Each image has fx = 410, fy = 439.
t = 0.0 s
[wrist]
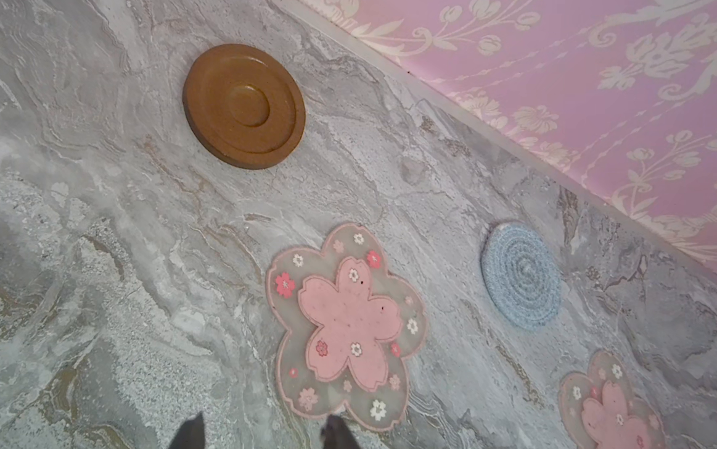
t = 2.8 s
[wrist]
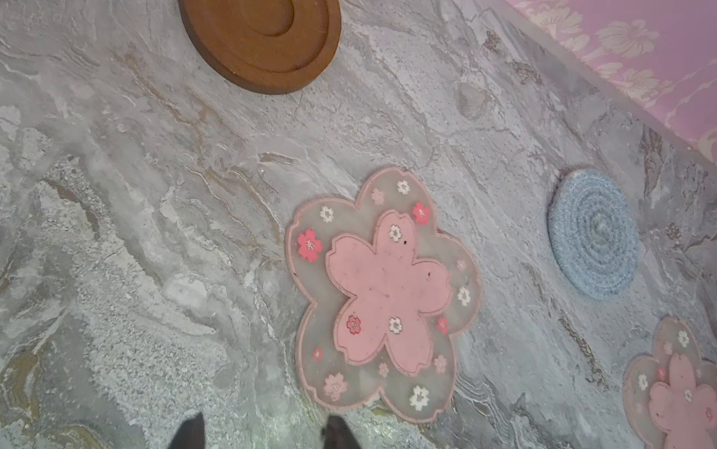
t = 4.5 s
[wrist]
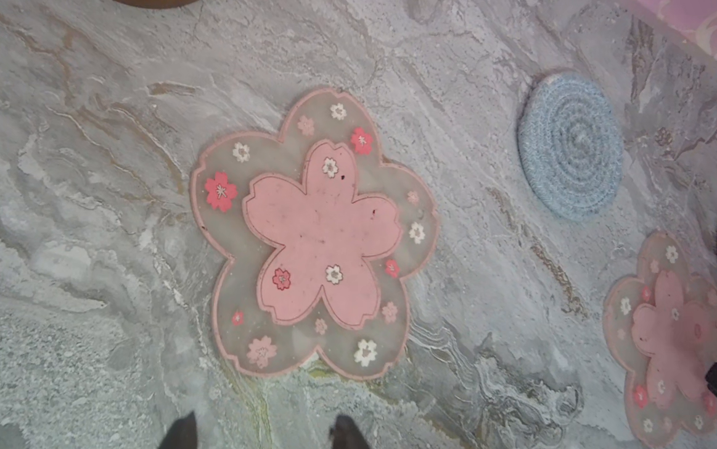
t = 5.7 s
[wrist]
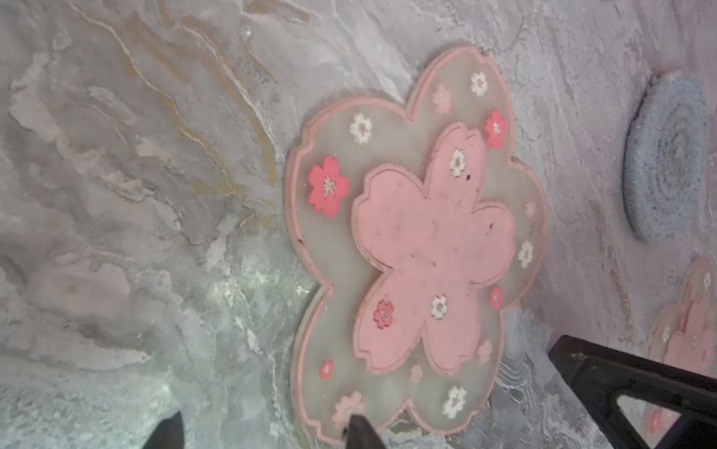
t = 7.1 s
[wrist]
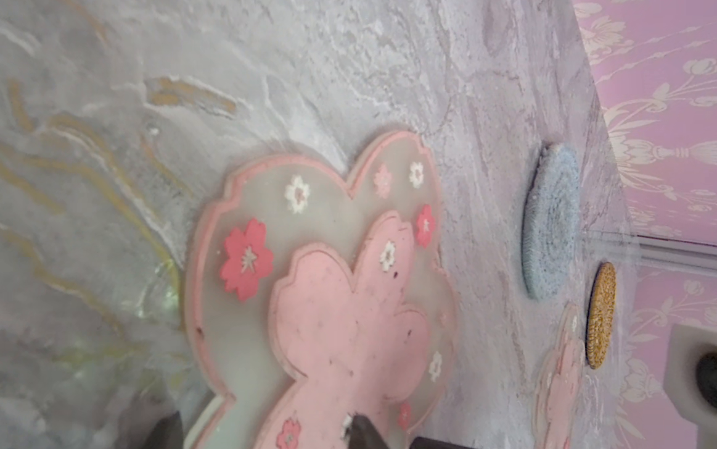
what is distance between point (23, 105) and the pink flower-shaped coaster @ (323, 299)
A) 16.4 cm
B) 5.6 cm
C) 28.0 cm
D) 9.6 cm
D

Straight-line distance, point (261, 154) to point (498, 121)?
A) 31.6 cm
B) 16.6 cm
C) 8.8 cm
B

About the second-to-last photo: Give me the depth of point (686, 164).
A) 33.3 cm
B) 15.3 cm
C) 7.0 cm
A

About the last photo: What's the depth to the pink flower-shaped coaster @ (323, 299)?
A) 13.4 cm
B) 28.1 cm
A

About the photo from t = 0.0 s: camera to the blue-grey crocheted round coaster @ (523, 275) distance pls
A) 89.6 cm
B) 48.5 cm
B

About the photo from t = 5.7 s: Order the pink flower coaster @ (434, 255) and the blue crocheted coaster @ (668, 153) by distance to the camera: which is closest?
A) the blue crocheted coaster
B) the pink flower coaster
B

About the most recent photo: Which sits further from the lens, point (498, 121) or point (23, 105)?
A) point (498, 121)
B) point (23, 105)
A

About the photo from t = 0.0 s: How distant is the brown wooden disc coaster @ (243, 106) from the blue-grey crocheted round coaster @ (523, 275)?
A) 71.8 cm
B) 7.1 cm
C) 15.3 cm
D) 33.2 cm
D

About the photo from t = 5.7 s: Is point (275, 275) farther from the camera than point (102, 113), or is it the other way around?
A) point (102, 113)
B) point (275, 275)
B

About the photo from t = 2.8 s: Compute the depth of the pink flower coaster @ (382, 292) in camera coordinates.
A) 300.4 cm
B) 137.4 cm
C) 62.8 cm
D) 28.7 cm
D

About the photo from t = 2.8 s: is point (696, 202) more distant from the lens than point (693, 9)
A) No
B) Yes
B

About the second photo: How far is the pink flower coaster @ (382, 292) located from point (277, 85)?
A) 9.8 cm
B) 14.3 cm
B

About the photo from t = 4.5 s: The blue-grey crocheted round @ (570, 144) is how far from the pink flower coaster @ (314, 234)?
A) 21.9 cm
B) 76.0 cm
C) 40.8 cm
A

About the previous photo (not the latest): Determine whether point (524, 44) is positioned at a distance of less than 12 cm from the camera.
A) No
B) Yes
A

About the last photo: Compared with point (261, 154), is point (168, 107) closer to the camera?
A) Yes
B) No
A

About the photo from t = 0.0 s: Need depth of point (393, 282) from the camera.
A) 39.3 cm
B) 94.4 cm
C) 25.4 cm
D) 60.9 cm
A

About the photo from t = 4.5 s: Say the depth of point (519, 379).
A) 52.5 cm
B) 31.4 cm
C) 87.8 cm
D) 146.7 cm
B

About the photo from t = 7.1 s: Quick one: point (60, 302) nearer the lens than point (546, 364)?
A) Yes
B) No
A

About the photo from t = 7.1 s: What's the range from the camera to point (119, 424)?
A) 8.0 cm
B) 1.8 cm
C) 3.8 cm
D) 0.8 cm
A

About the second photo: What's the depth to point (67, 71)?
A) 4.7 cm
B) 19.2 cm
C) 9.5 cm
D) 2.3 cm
B

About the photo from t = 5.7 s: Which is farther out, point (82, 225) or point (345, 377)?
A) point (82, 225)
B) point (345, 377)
B

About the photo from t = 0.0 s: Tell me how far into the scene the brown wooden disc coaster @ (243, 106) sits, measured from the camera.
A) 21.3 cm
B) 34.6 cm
B

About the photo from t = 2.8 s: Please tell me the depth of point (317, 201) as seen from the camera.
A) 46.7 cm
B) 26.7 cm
B

